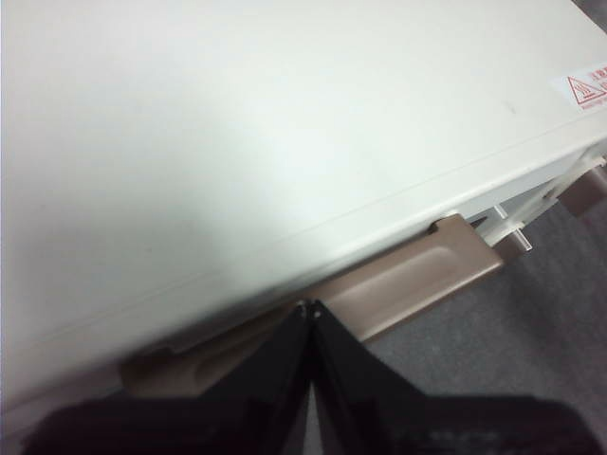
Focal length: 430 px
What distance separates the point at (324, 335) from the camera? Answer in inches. 4.1
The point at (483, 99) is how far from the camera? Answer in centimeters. 19.4
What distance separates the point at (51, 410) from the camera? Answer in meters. 0.133
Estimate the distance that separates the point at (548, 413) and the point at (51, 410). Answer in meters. 0.139
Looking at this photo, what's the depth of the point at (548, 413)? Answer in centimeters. 5.4
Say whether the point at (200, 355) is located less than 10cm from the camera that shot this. no
